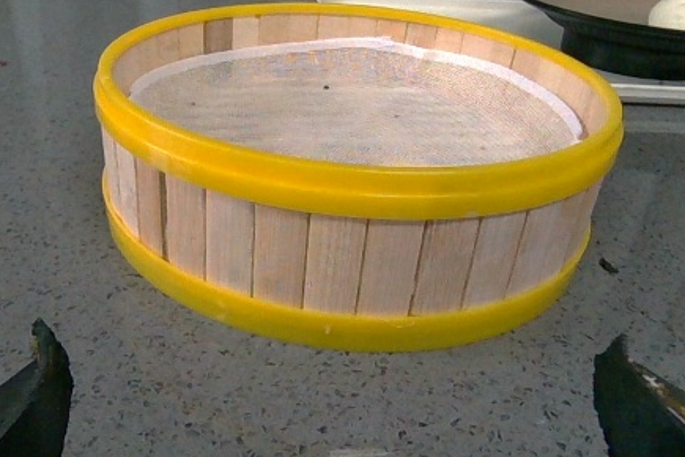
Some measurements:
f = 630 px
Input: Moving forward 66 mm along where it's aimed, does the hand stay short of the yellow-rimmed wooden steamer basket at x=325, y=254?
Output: Yes.
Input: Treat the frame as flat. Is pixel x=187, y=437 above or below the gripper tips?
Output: Below.
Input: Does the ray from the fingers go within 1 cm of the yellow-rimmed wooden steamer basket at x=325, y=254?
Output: No.
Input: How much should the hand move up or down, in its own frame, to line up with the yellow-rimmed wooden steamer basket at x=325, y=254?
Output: Down by 31 mm.
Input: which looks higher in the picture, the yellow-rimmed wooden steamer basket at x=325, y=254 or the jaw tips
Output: The yellow-rimmed wooden steamer basket at x=325, y=254.
